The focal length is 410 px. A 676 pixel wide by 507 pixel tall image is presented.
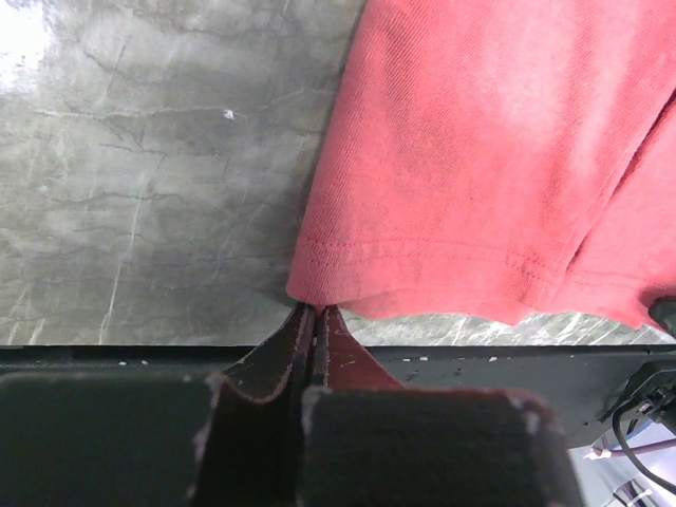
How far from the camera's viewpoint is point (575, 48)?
122 mm

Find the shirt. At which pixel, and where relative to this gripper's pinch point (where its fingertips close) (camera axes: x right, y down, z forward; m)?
(486,158), offset (0.054, -0.049, -0.016)

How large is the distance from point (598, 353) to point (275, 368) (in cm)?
28.2

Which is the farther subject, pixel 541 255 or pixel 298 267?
pixel 541 255

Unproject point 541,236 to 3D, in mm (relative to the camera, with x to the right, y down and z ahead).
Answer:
(81, -8, 163)

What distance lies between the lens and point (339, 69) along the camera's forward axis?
4.17 inches

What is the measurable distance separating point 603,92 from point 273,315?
5.28 inches

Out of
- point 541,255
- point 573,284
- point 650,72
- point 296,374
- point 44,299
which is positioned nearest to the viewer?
point 296,374

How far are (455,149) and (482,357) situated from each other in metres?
0.138

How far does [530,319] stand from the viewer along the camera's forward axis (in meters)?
0.220

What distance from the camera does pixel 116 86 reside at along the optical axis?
90 mm

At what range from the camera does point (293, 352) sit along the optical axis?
0.092 m

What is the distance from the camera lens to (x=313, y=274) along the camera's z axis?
12.6cm

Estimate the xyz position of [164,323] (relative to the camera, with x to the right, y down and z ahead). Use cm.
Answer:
(-5.5, 2.2, 13.2)

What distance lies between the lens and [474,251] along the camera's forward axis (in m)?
0.156

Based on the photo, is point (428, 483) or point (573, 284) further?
point (573, 284)

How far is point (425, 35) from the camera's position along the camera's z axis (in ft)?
0.336
